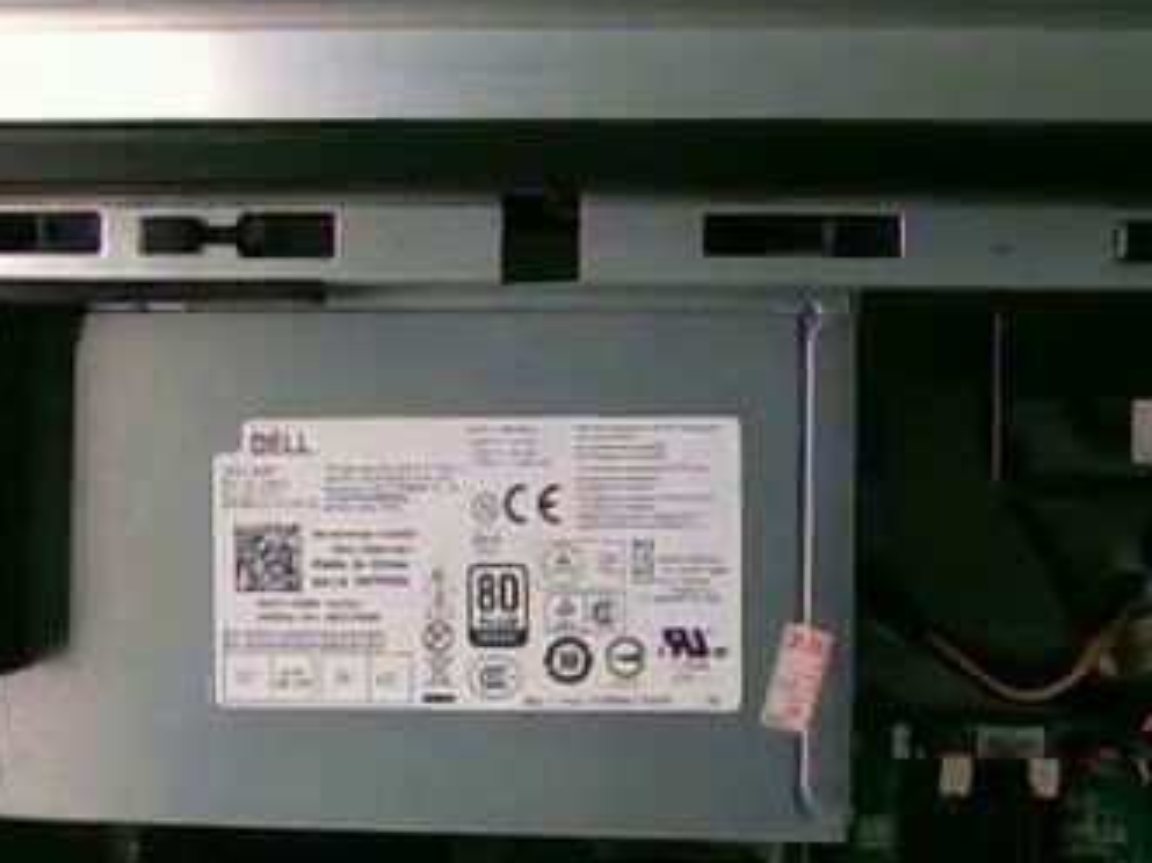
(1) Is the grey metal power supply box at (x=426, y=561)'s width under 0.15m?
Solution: Yes.
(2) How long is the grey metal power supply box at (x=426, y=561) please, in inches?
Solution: I'd put the grey metal power supply box at (x=426, y=561) at 4.5in.
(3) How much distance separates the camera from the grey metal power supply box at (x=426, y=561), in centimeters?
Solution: About 20.1cm from the camera.
